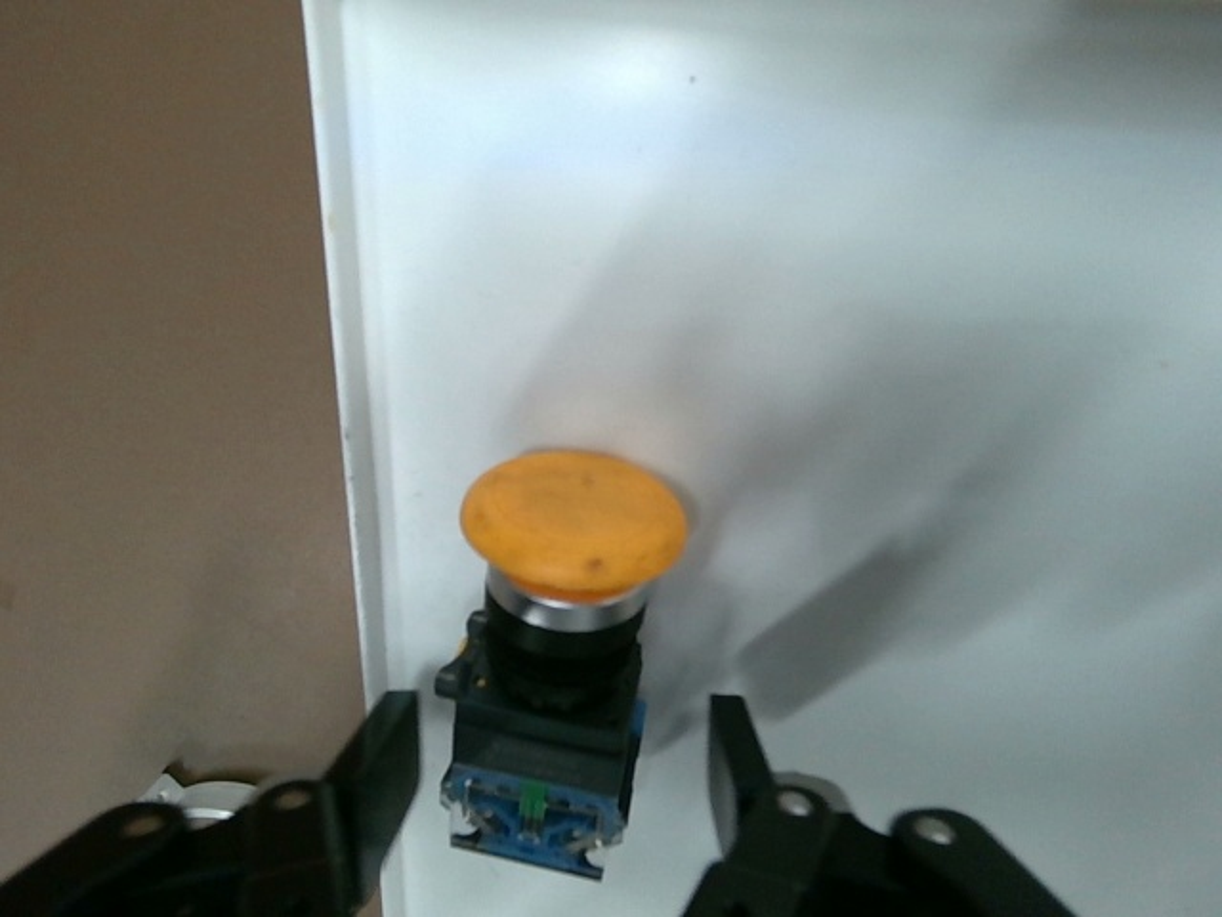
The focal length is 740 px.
width across the button: 2.8 centimetres
max dimension of the button: 4.0 centimetres
the button distance to camera: 12.0 centimetres
